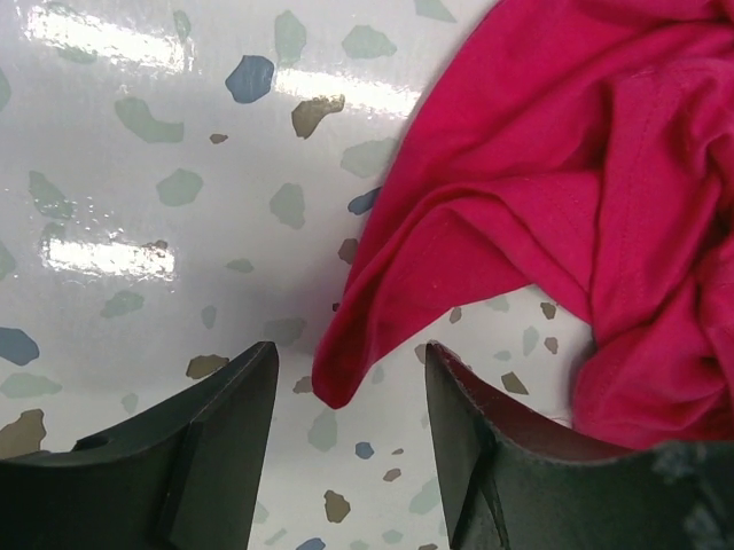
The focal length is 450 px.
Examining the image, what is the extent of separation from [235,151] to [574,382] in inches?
7.03

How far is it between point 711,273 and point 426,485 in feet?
0.488

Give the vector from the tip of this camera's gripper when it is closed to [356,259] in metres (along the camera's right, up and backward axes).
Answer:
(0.002, 0.031, -0.010)

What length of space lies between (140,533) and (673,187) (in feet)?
0.638

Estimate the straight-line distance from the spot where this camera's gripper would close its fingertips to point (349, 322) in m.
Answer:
0.011

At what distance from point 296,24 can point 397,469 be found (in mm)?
178

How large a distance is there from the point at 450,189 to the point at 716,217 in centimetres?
11.2

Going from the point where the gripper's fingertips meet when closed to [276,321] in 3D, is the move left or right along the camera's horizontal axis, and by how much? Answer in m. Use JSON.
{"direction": "left", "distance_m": 0.027}

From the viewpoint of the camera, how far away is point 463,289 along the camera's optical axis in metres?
0.168

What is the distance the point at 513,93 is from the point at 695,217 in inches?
3.45

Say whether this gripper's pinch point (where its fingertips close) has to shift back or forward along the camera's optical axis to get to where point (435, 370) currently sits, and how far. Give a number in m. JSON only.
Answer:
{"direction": "back", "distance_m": 0.019}

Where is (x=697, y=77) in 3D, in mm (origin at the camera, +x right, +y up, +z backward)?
(106, 66, -145)

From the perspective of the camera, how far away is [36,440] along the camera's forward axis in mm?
153

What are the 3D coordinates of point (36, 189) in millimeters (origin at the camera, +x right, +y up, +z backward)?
(-100, 26, -130)

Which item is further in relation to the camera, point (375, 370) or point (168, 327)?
point (375, 370)

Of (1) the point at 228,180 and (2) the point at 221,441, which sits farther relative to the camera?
(1) the point at 228,180

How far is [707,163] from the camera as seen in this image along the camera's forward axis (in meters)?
0.164

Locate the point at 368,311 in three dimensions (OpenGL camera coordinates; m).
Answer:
(-0.002, -0.011, -0.155)

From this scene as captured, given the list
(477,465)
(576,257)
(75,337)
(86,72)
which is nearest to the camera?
(477,465)

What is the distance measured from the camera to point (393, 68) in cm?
14.6

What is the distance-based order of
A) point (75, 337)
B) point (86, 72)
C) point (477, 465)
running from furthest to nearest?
point (75, 337) > point (86, 72) > point (477, 465)

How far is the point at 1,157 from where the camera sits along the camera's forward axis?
12.6 centimetres

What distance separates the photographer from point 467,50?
14.6 centimetres

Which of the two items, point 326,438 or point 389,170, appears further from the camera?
point 326,438

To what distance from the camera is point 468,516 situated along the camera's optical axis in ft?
0.284

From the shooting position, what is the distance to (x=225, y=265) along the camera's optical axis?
151mm

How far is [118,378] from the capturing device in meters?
0.154
